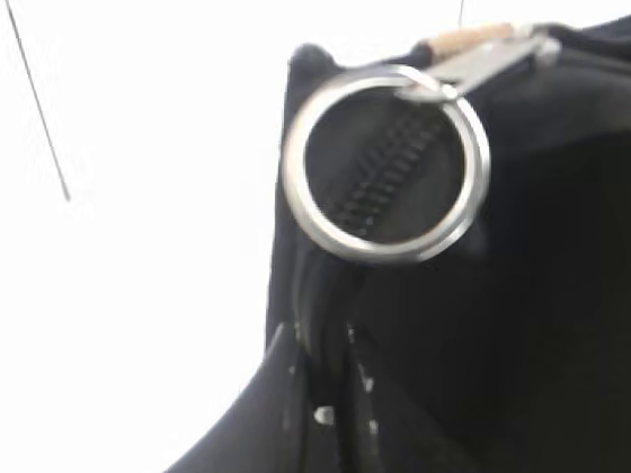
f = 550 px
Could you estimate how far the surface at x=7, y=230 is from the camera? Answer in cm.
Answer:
~39.8 cm
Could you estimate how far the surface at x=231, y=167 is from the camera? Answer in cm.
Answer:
~46.6 cm
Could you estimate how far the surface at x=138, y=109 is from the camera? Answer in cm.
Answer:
~44.3 cm
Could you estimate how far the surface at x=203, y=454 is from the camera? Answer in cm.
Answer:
~7.3 cm
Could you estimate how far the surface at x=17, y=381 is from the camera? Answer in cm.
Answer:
~28.9 cm
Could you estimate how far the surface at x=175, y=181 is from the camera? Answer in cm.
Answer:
~44.9 cm
